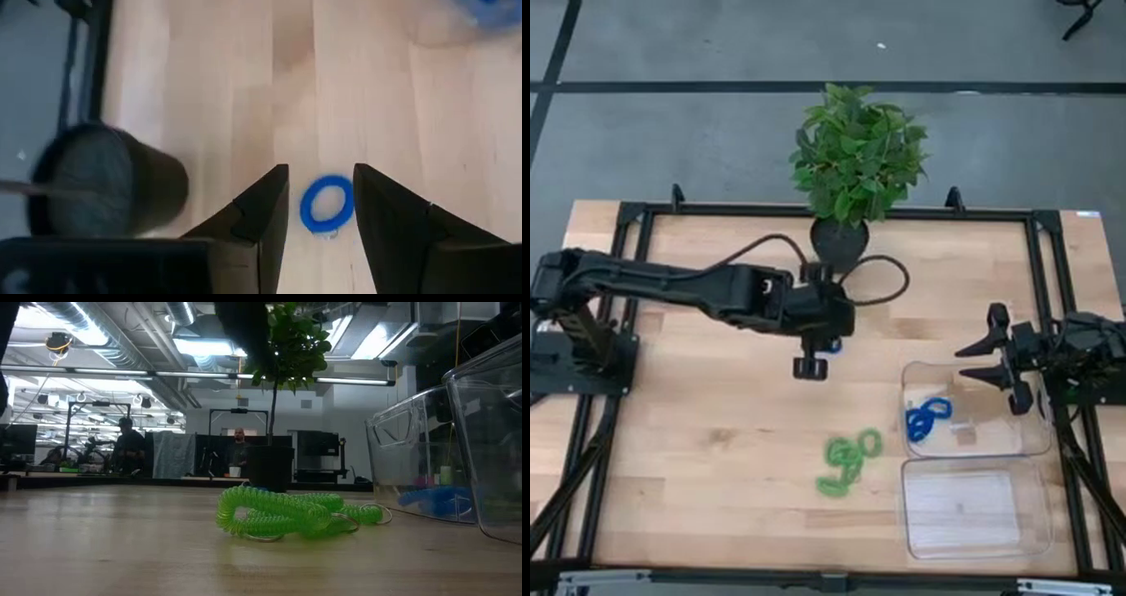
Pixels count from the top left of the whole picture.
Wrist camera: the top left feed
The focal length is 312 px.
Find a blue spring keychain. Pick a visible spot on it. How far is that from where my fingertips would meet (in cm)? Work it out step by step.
Where the fingertips would meet: pixel (323, 180), depth ≈ 11.0 cm
Blue spring keychain: pixel (327, 204), depth ≈ 28.9 cm
Forward = object depth - fingertip depth = 28.9 - 11.0 = 17.9 cm
Right of the fingertips ≈ 2.0 cm
Down from the fingertips ≈ 5.4 cm
Distance = √(forward² + right² + down²) = √(17.9² + 2.0² + 5.4²) = 18.8 cm
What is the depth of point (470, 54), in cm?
27.9
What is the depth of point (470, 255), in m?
0.048
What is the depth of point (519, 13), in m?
0.269
